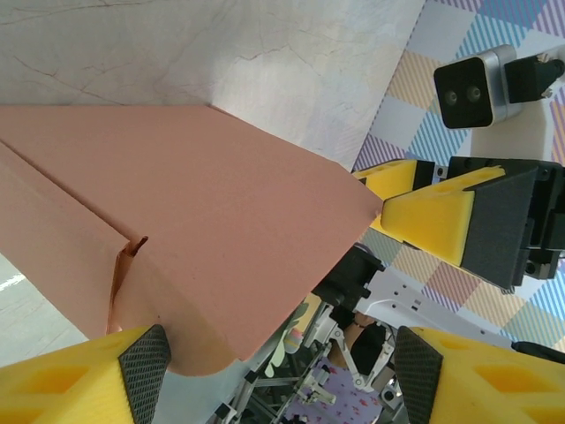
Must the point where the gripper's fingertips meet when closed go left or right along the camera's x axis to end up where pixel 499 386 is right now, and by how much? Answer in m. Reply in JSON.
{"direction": "right", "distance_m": 0.044}

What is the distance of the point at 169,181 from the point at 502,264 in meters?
0.156

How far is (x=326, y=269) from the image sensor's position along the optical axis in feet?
0.392

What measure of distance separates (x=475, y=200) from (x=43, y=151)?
6.80 inches

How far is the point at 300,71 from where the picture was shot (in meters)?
0.333

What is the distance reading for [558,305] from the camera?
0.678 m

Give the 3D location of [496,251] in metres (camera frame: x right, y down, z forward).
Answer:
(0.103, 0.018, 0.162)

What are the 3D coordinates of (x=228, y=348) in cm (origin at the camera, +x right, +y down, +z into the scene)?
(-1.2, 3.2, 8.1)

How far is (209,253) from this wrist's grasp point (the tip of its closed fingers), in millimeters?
32

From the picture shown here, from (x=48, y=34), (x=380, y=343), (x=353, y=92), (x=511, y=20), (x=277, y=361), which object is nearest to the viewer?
(x=48, y=34)

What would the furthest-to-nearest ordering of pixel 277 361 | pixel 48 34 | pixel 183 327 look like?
pixel 277 361 → pixel 48 34 → pixel 183 327

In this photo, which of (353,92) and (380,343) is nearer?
(353,92)

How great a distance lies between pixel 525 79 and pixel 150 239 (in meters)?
0.206

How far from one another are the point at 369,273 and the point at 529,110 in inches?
13.19

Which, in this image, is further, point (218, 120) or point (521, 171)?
point (218, 120)

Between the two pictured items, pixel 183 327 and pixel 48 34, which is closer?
pixel 183 327

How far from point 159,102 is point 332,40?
0.226 metres

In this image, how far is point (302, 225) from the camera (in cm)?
13.5

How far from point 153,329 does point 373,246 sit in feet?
2.623

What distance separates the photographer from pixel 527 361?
0.068 metres

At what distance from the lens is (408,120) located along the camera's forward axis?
27.53 inches

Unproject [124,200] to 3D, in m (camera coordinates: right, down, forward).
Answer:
(-0.047, -0.004, 0.107)

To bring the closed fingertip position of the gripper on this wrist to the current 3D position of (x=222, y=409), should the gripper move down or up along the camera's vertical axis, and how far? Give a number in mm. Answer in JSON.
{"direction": "down", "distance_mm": 433}

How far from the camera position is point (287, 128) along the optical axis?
37.2 centimetres

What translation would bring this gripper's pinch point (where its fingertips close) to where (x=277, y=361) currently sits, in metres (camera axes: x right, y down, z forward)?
(0.000, 0.381, 0.875)

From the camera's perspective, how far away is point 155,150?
145 millimetres

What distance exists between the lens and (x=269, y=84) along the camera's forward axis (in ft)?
0.979
